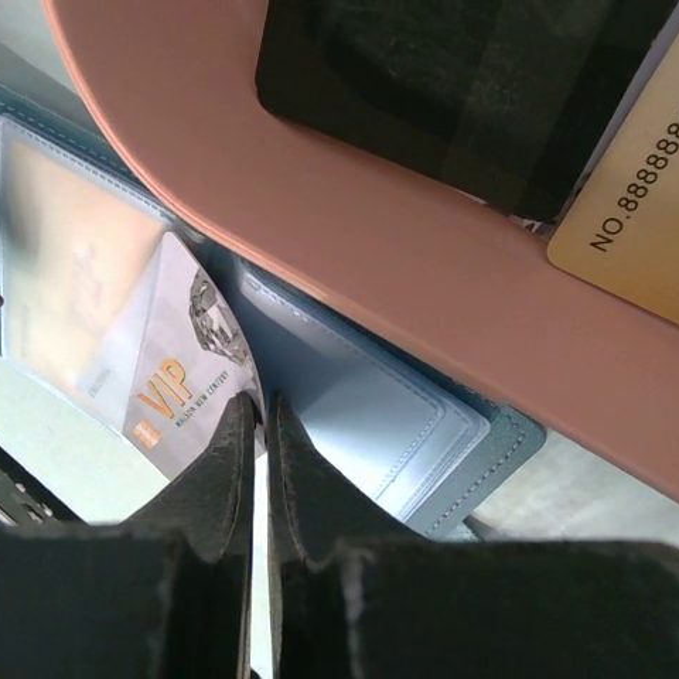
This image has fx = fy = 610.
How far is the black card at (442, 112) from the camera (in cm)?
9.4
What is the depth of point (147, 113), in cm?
8.9
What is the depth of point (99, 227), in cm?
15.0
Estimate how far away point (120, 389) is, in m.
0.18
